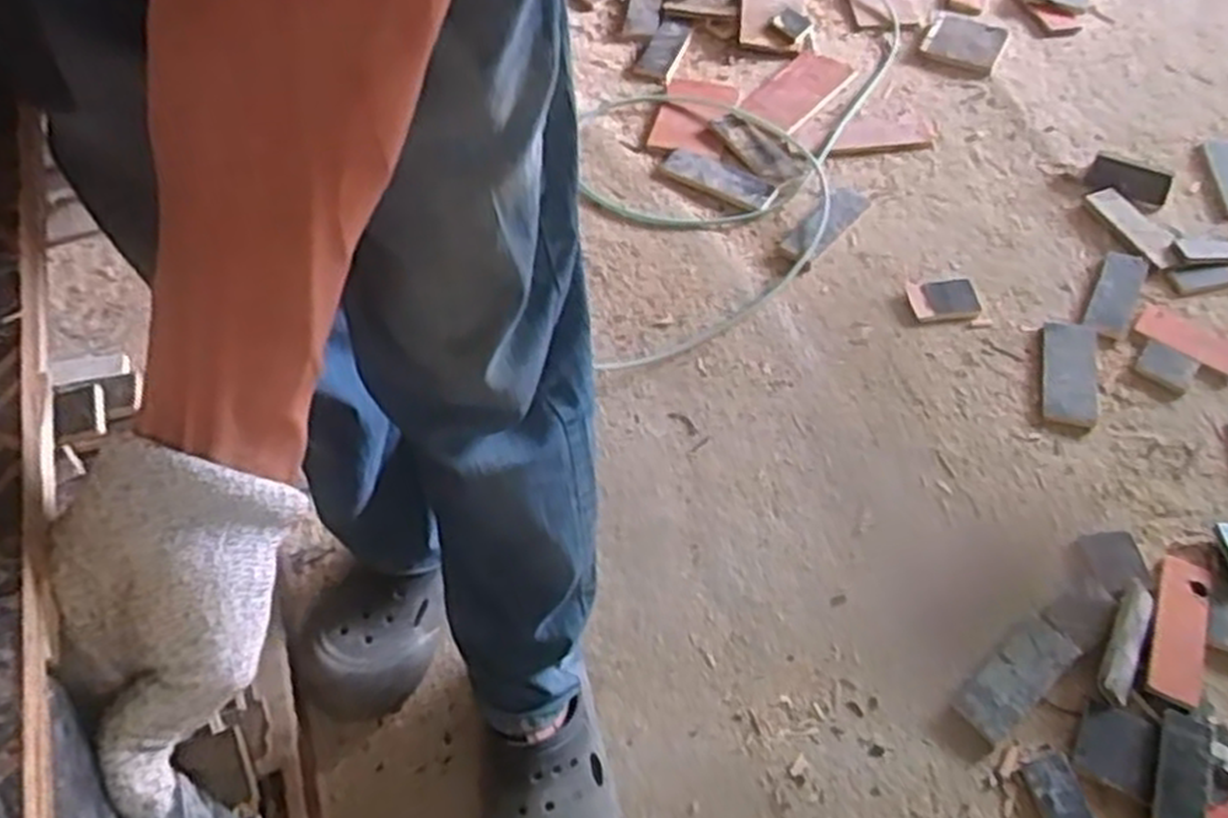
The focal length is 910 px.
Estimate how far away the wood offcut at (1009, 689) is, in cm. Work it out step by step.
Edge pixels: (1057, 629), (971, 726)
Real size ~ 14.0 cm
Size in pixels = sqrt((1057 - 971)**2 + (726 - 629)**2) = 130 px
Depth = focal length * real size / size in pixels = 910 * 14.0 / 130 = 98.0 cm
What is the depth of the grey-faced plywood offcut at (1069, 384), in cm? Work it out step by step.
Edge pixels: (1070, 323), (1070, 428)
Real size ~ 14.5 cm
Size in pixels = 428 - 323 = 105 px
Depth = focal length * real size / size in pixels = 910 * 14.5 / 105 = 125.7 cm
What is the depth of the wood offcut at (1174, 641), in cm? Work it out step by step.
Edge pixels: (1184, 559), (1173, 703)
Real size ~ 15.9 cm
Size in pixels = sqrt((1184 - 1173)**2 + (703 - 559)**2) = 144 px
Depth = focal length * real size / size in pixels = 910 * 15.9 / 144 = 100.5 cm
